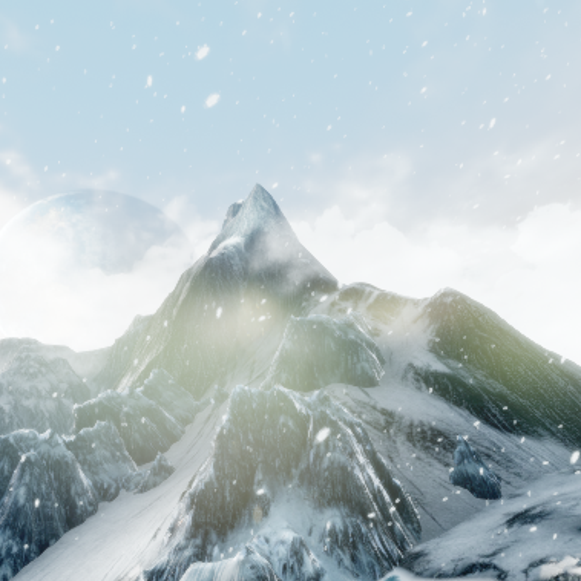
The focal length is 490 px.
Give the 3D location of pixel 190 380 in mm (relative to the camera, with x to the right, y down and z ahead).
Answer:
(-7201, 6882, 36127)

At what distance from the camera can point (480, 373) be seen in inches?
893

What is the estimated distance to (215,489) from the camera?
14135 mm

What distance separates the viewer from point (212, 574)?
10166 mm

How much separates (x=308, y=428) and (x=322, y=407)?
5.90 feet

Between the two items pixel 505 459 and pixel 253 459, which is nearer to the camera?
pixel 253 459

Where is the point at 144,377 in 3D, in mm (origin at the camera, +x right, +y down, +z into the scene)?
(-10810, 6822, 37220)

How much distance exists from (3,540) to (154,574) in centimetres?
1077

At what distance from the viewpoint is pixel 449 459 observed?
56.0ft

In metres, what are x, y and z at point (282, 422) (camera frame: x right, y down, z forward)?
(-0.23, 4.62, 16.55)

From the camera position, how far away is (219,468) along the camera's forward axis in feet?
48.8

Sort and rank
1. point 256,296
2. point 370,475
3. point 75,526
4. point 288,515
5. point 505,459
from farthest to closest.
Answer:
point 256,296, point 75,526, point 505,459, point 370,475, point 288,515

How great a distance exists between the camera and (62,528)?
2051cm

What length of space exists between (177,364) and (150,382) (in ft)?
12.7

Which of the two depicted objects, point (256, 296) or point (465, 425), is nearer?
point (465, 425)

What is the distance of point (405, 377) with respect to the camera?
75.0 ft

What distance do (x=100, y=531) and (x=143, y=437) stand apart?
30.6 feet

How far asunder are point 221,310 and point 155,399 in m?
10.7

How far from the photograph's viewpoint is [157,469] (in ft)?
77.6

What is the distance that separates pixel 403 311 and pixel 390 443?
47.4ft

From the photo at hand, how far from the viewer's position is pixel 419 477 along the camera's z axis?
16.4 m

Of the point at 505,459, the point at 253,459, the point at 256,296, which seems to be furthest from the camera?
the point at 256,296

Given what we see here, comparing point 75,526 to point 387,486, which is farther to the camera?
point 75,526
